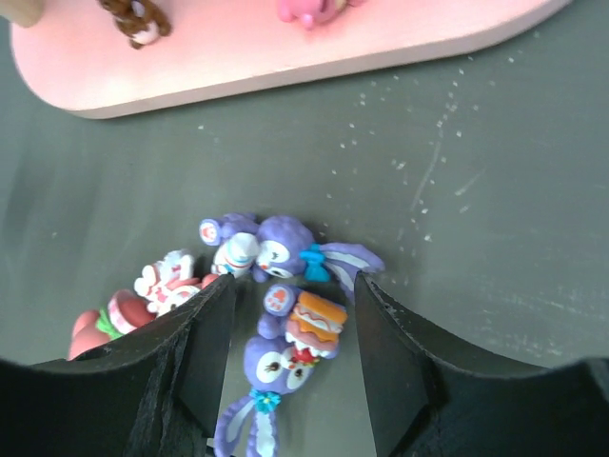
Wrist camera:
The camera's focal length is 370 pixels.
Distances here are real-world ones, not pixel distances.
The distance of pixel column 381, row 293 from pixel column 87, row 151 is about 25.8 cm.
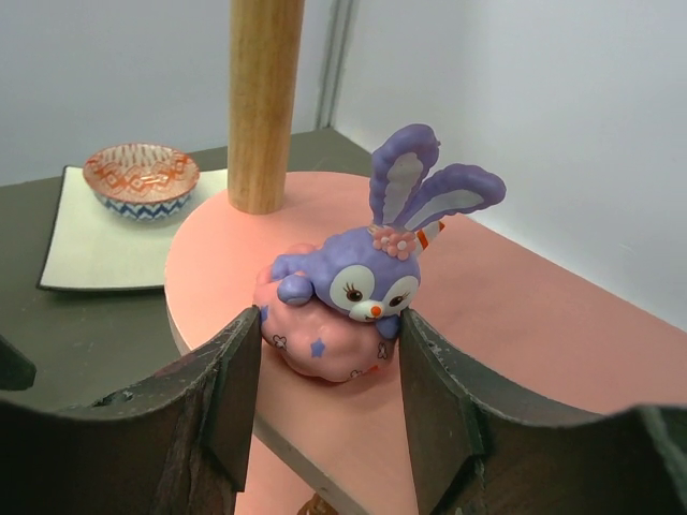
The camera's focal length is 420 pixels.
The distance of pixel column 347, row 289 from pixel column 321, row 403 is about 4.5 cm.
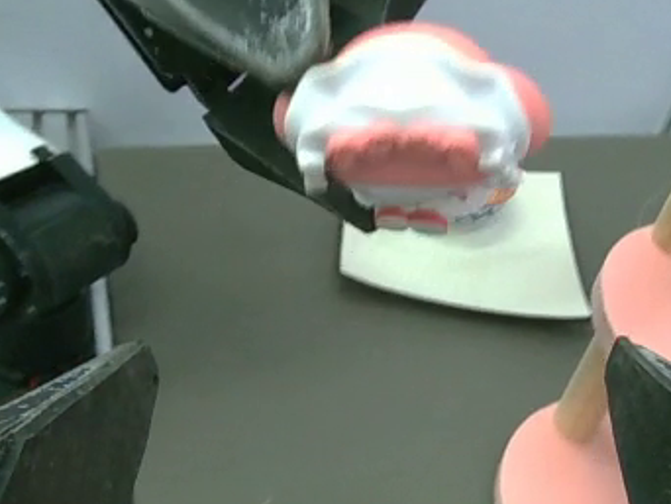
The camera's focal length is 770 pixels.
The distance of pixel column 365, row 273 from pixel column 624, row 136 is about 46.5 cm.
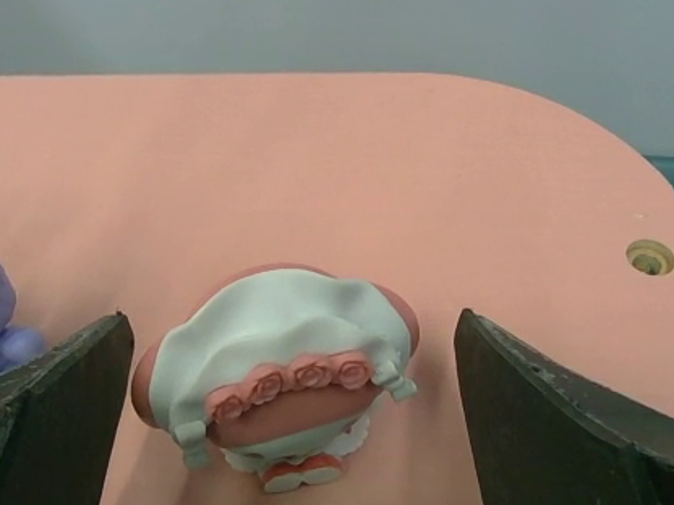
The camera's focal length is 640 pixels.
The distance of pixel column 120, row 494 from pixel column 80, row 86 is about 17.4 cm.
